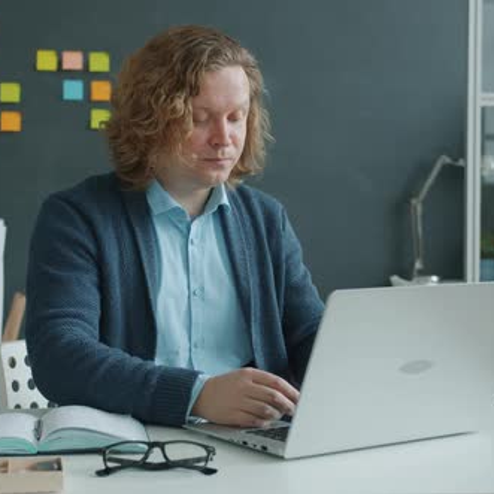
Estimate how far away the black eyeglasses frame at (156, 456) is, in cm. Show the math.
Edges: (101, 458), (214, 456)
Physical span ≈ 13.7 cm
Apparent span = √((214 − 101)² + (458 − 456)²) = 113 px
Focal length ≈ 1120 px
Depth = focal length × physical span / apparent span = 1120 × 13.7 / 113 = 135.8 cm
